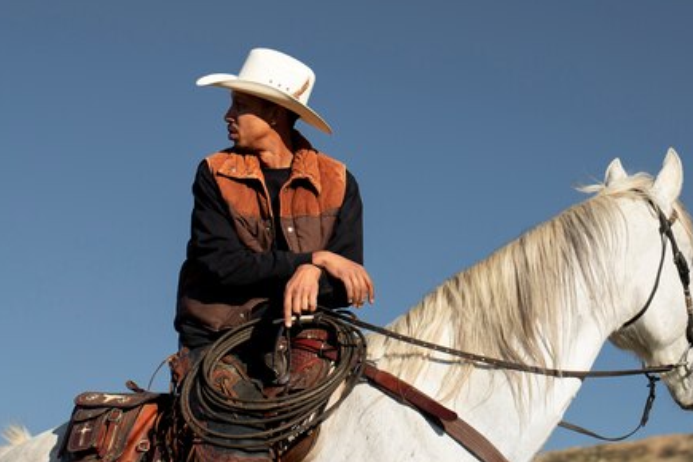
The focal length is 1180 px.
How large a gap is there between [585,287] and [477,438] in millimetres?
985

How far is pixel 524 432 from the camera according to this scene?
18.3ft

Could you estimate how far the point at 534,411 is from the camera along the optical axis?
563cm

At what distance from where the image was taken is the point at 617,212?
5941 millimetres

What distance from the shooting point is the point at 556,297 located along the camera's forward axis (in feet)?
18.8

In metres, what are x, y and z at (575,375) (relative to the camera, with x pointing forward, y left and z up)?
(5.74, -1.12, -0.71)

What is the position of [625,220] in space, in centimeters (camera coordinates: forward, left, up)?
(593, -141, 5)

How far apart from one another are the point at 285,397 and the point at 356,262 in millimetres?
935

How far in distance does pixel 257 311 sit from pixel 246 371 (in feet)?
1.12

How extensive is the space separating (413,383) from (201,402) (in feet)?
3.31

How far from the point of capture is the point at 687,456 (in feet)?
168

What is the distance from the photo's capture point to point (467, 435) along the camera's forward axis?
535 cm

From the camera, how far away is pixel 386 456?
17.3ft

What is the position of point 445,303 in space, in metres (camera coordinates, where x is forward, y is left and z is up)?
(5.83, -0.49, -0.36)

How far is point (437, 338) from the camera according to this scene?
18.8ft

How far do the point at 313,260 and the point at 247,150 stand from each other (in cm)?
86

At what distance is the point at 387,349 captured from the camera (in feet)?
19.1

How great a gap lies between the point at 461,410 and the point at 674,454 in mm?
49497
